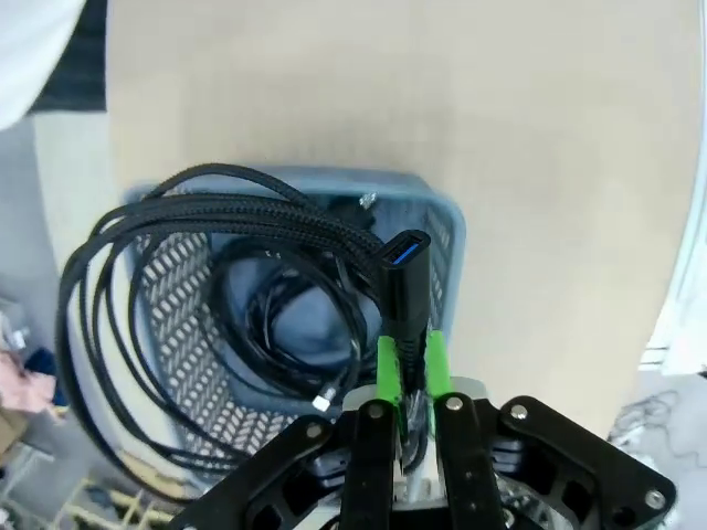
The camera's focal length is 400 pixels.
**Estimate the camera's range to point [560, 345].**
38.4 cm

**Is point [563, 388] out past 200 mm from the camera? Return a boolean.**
true

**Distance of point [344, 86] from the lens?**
30.8 cm

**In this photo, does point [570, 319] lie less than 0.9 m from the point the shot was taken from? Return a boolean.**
true

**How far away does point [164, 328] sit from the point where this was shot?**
30.0 cm

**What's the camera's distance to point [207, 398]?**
38.4 cm

